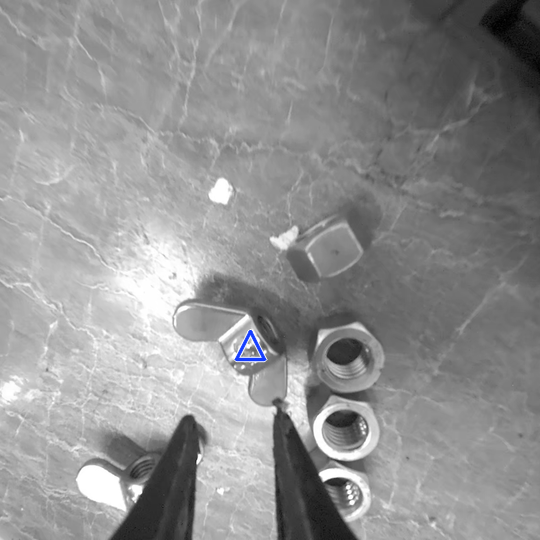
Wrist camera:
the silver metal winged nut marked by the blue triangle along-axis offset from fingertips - 2.6 cm.
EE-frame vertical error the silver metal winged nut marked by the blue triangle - 1.0 cm up.
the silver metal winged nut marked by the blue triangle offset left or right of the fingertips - 0.8 cm to the right.
